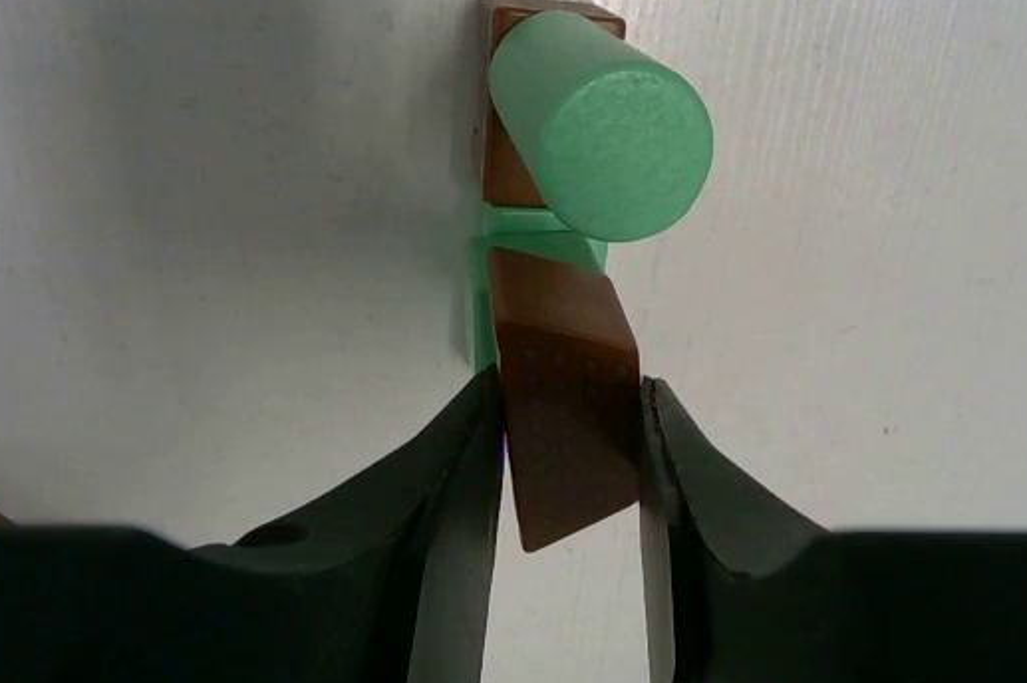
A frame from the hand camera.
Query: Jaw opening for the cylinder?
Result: 28mm
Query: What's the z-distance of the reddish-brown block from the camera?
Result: 135mm
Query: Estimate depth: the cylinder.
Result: 118mm
